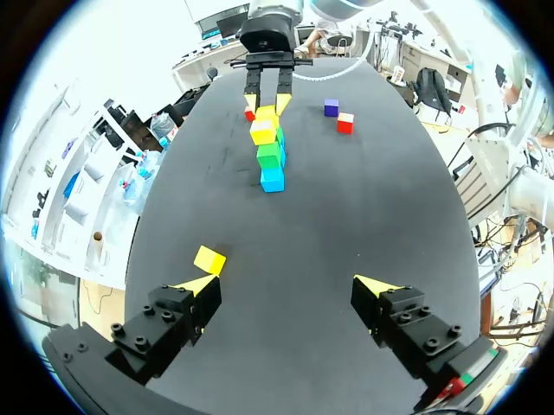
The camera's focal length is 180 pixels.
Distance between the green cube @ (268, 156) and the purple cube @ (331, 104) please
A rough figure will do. 21 cm.
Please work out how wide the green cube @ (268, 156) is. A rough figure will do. 3 cm.
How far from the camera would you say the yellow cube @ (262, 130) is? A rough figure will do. 24 cm.
